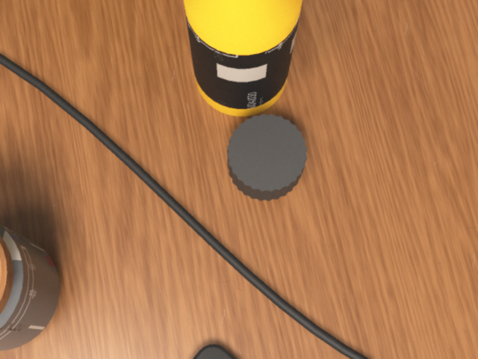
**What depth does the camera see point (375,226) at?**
18.3 inches.

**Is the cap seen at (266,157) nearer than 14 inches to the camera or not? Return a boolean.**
False

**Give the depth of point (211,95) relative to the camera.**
18.1 inches.

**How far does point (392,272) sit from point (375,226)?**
1.2 inches.

